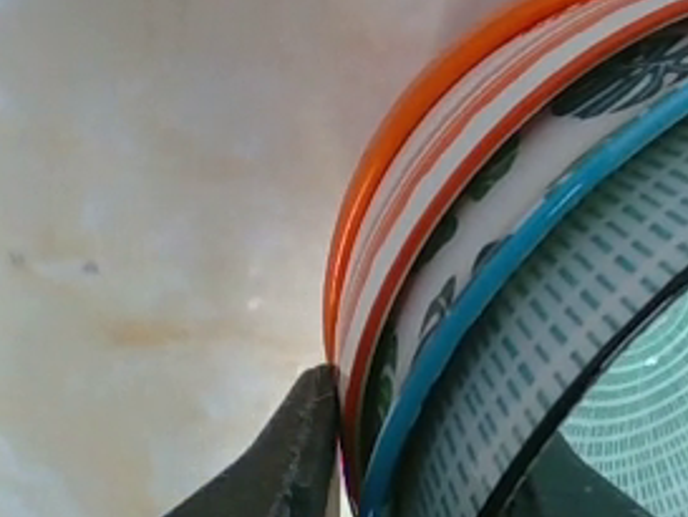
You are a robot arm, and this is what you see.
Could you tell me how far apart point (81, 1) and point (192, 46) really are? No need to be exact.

It comes to 2 cm.

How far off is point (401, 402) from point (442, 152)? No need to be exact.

roughly 3 cm

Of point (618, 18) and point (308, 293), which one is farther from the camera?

I'd go with point (308, 293).

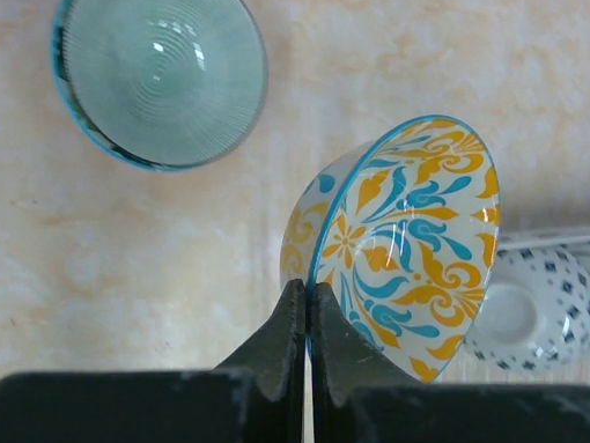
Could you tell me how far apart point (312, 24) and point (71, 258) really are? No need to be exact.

It comes to 27 cm.

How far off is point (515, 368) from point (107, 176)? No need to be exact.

roughly 34 cm

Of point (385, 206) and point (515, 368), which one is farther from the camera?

I'd go with point (515, 368).

